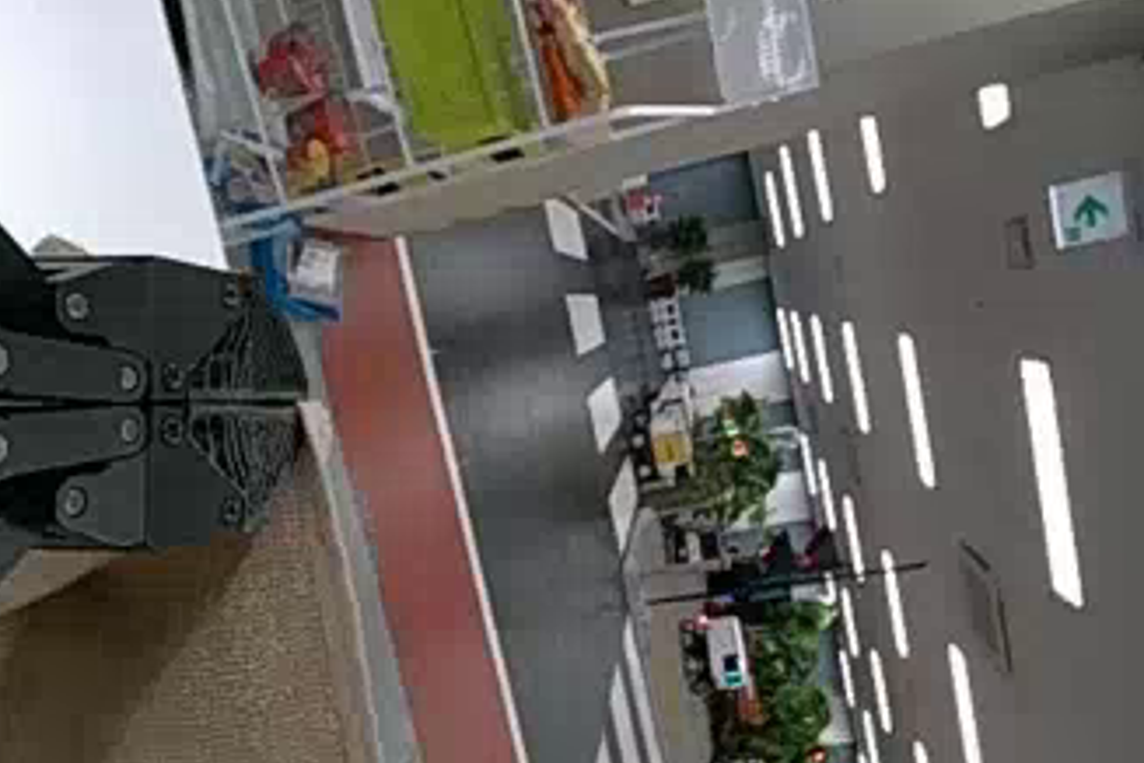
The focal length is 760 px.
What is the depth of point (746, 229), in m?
11.55
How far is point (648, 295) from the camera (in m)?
11.95
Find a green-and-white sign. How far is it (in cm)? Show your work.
Position in the image: (1089, 211)
Edges: (1052, 217), (1127, 203)
Apparent size = √((1127 - 1052)² + (217 - 203)²) = 76 px
True size ≈ 25.1 cm
Distance = focal length × true size / apparent size = 760 × 25.1 / 76 = 251.0 cm
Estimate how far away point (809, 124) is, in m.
2.53
